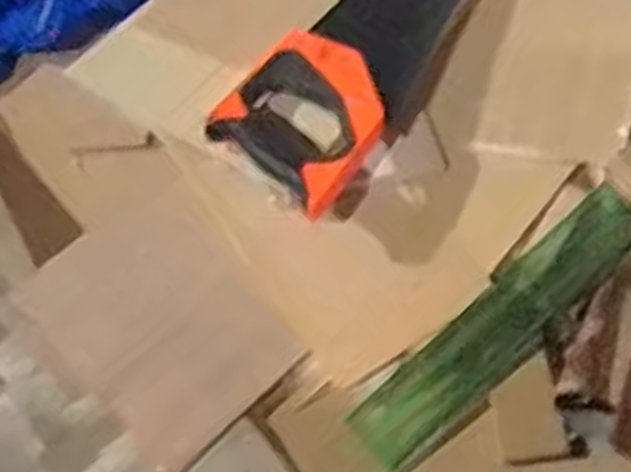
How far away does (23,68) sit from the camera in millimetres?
842

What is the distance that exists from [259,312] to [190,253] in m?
0.062

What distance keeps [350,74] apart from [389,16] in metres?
0.087

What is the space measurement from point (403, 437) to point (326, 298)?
0.104 metres

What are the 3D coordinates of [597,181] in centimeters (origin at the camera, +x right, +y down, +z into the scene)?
(19.9, -3.9, 72.8)

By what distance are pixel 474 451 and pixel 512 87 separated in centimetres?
27.3

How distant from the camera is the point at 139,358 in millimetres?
723

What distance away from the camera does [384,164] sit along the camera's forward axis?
740mm

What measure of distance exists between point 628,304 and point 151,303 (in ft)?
1.057

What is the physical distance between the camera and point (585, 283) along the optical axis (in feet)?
2.322

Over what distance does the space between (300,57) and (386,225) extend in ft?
0.446

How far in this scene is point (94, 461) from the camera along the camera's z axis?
4.954 feet

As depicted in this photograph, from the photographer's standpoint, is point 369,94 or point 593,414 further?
point 369,94

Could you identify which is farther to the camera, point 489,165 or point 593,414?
point 489,165

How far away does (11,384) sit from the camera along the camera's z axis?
152.9 centimetres

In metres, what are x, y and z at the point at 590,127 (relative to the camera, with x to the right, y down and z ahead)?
(0.203, -0.080, 0.760)

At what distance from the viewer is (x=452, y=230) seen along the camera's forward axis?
2.380 feet

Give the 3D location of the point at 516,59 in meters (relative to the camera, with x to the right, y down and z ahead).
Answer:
(0.155, -0.136, 0.789)

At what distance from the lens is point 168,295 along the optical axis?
71.3cm

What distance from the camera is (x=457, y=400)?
686mm
